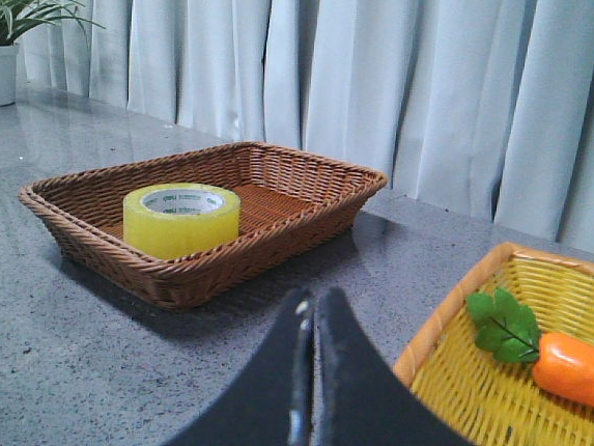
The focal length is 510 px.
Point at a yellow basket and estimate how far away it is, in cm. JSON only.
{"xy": [489, 399], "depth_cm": 33.7}
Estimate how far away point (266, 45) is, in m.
0.868
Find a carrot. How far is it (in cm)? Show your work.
Location: (572, 368)
Opposite edges: (538, 385), (568, 335)
Apparent span = √((568 − 538)² + (385 − 335)²) = 58 px
Physical span ≈ 4.0 cm
Depth = focal length × physical span ÷ apparent span = 510 × 4.0 ÷ 58 = 35.2 cm
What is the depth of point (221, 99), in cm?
97.7
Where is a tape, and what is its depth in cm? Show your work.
Location: (174, 220)
Opposite edges: (123, 220), (238, 220)
Apparent span = 238 − 123 = 115 px
Physical span ≈ 10.4 cm
Depth = focal length × physical span ÷ apparent span = 510 × 10.4 ÷ 115 = 46.1 cm
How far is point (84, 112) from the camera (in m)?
1.129
